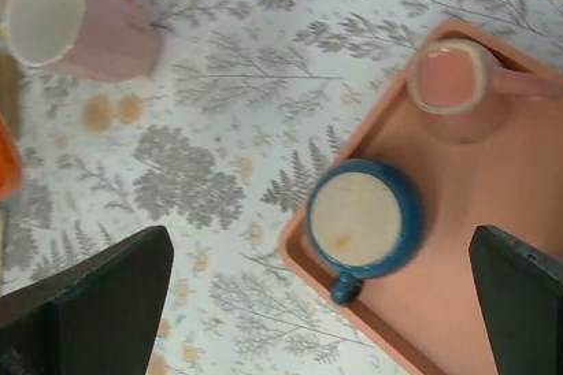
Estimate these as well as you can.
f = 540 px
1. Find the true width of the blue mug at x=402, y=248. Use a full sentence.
The blue mug at x=402, y=248 measures 7.8 centimetres across.
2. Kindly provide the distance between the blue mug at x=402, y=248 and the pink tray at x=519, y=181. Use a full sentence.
Between the blue mug at x=402, y=248 and the pink tray at x=519, y=181, the distance is 10.6 centimetres.
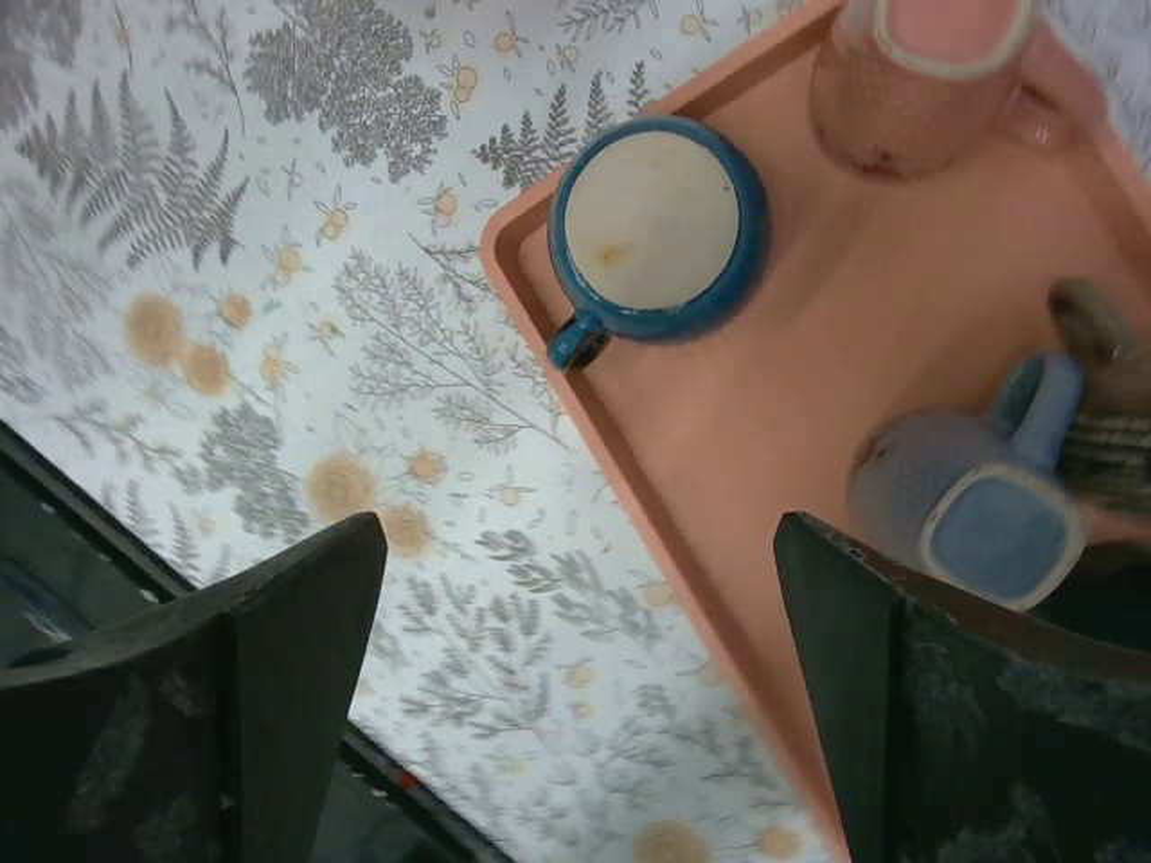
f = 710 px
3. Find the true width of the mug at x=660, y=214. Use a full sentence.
The mug at x=660, y=214 measures 7.9 centimetres across.
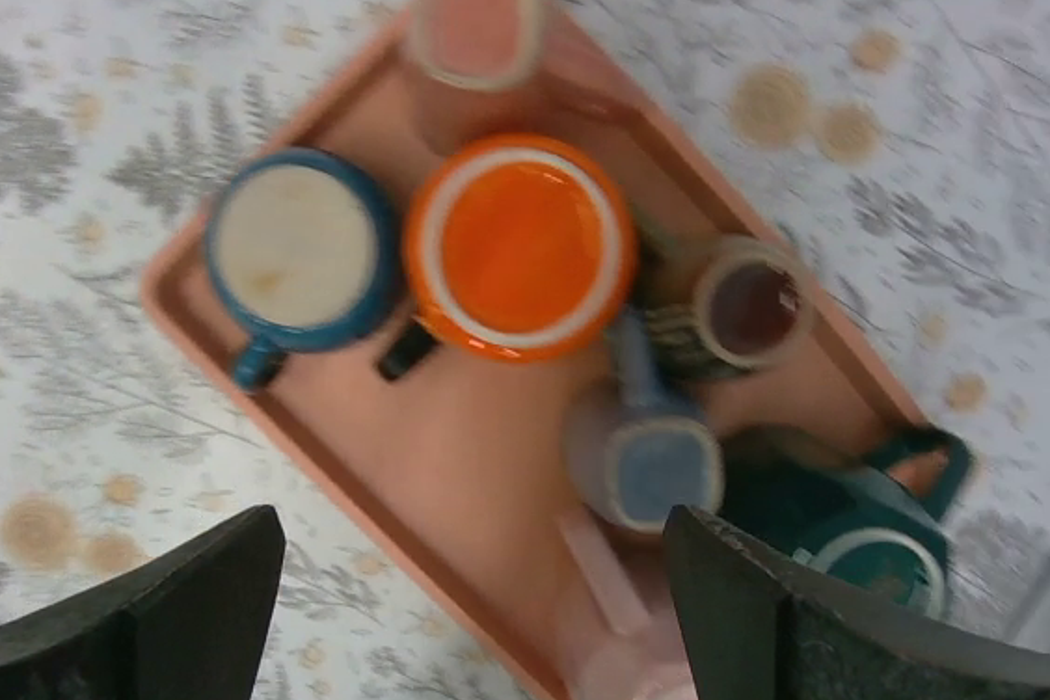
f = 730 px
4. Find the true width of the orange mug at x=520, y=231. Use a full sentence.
The orange mug at x=520, y=231 measures 8.3 centimetres across.
